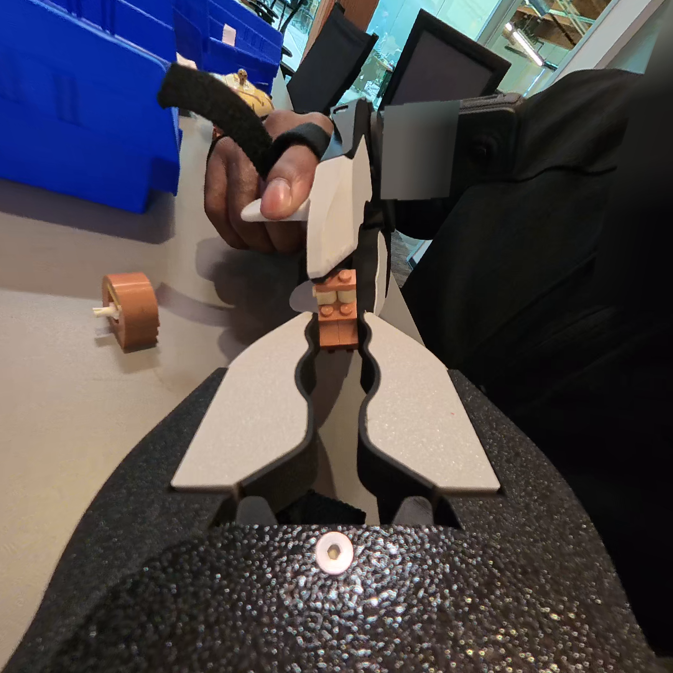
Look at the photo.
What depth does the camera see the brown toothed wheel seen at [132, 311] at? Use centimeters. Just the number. 15.4
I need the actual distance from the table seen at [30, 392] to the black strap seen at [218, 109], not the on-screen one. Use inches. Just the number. 5.8
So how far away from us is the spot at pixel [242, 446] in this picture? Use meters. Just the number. 0.070
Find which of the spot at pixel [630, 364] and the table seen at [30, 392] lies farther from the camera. spot at pixel [630, 364]
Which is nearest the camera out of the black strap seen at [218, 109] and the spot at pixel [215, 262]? black strap seen at [218, 109]
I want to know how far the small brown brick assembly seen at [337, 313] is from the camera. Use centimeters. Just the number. 13.0
